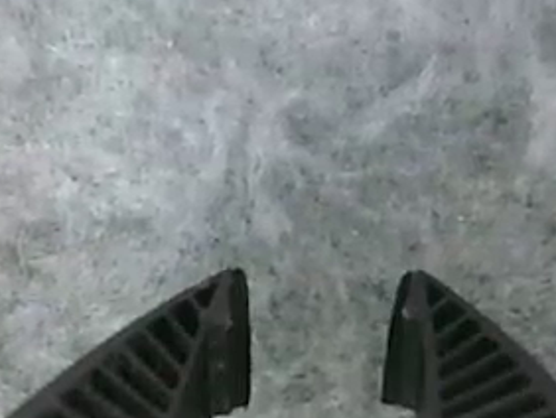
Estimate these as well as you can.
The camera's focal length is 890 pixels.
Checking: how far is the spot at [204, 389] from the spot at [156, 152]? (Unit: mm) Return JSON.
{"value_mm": 50}
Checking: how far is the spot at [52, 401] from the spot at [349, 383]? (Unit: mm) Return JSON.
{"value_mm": 65}
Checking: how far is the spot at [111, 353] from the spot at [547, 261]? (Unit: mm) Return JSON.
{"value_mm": 80}
